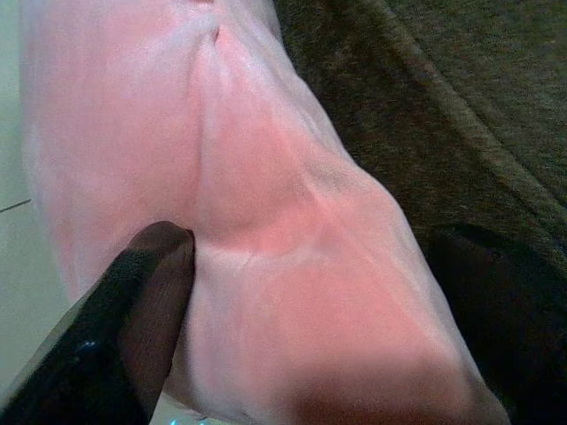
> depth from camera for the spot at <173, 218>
~4.0 in
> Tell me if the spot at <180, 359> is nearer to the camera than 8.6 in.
Yes
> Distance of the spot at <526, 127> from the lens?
~3.4 in
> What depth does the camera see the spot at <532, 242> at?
~3.6 in
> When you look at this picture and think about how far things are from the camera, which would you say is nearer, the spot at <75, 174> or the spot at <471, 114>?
The spot at <471, 114>
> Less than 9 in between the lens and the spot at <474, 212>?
Yes
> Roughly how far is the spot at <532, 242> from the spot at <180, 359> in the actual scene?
~3.8 in
